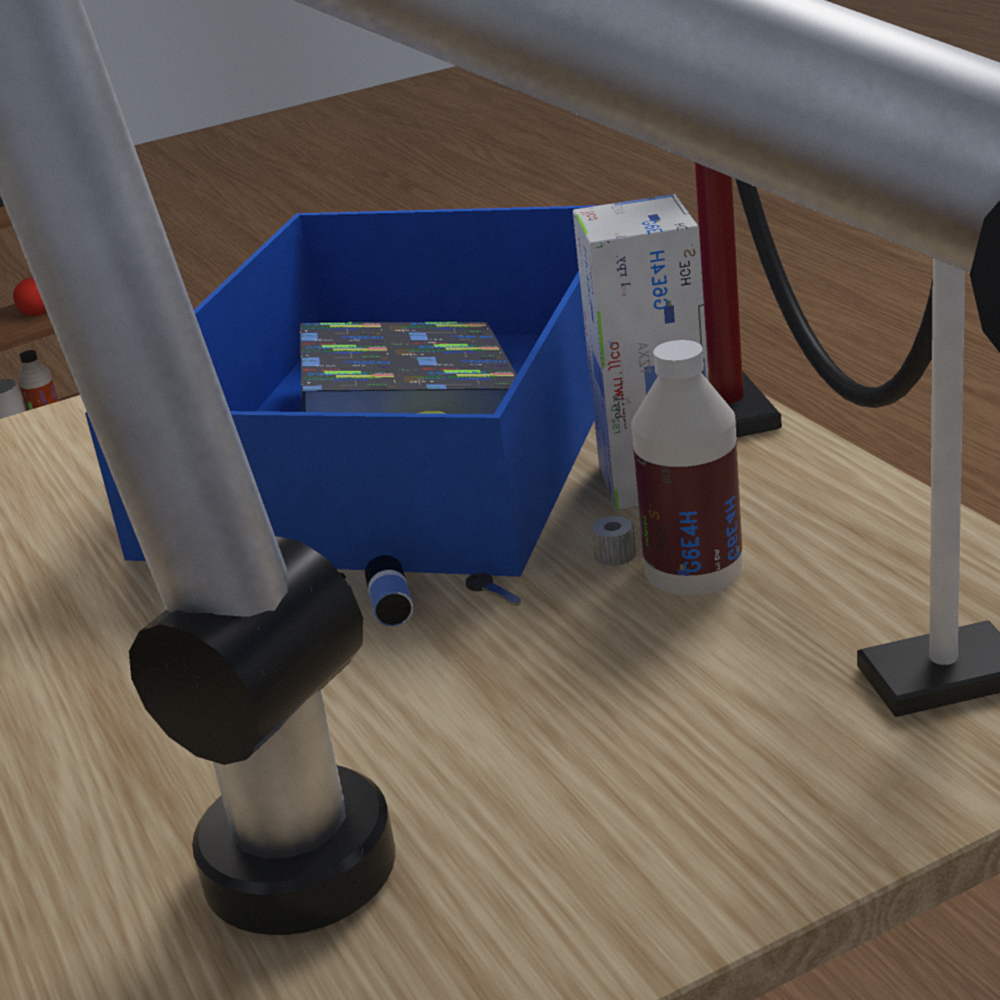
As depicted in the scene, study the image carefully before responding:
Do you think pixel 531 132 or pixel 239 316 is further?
pixel 531 132

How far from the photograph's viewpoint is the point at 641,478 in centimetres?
102.8

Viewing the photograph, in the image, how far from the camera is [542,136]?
16.668 ft

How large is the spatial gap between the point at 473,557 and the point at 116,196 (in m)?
0.47

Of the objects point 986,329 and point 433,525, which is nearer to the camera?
point 986,329

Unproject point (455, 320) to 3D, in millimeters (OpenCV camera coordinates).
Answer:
(-40, -162, 1459)

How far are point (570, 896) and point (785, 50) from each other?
47.7cm

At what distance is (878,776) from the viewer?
870mm

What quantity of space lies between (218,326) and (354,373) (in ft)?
0.50

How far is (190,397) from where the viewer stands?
28.26 inches

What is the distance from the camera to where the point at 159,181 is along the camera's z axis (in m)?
5.15

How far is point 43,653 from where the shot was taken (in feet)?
3.55

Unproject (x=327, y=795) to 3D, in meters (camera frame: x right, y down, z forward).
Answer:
(-0.087, 0.149, 0.816)

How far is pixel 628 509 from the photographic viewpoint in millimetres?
1156

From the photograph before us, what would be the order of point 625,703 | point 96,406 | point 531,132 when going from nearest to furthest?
1. point 96,406
2. point 625,703
3. point 531,132

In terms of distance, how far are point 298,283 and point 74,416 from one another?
0.752 feet

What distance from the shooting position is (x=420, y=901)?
2.716 feet
